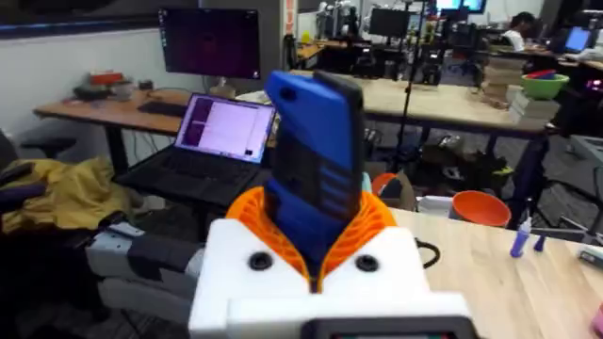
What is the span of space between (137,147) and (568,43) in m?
5.109

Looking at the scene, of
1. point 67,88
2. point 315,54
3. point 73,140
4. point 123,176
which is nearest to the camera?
point 123,176

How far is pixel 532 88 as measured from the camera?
194.7 cm

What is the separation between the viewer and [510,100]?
2.208 metres

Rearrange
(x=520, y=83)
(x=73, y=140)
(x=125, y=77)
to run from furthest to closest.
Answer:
(x=520, y=83) > (x=125, y=77) > (x=73, y=140)

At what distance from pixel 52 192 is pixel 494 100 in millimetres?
2529

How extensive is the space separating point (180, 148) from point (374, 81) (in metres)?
1.962

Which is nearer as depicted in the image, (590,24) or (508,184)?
(508,184)

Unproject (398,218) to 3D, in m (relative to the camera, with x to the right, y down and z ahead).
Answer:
(0.235, 0.140, 0.879)

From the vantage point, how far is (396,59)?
4.653 metres

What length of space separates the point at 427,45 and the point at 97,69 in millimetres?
2375

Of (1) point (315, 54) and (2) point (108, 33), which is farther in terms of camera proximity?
(1) point (315, 54)

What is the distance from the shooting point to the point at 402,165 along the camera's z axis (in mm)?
2782

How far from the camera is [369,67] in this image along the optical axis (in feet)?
8.895

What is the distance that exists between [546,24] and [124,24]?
19.585 ft

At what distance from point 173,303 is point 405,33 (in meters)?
4.783

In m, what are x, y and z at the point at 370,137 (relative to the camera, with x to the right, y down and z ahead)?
(0.530, -0.221, 2.809)

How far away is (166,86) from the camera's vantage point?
8.694 feet

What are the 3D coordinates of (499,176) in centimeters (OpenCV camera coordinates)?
(137.4, 8.9, 244.0)

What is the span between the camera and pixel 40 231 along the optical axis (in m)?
1.314

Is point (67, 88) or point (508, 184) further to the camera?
point (508, 184)

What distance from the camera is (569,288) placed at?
699 millimetres

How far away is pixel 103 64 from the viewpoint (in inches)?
82.92
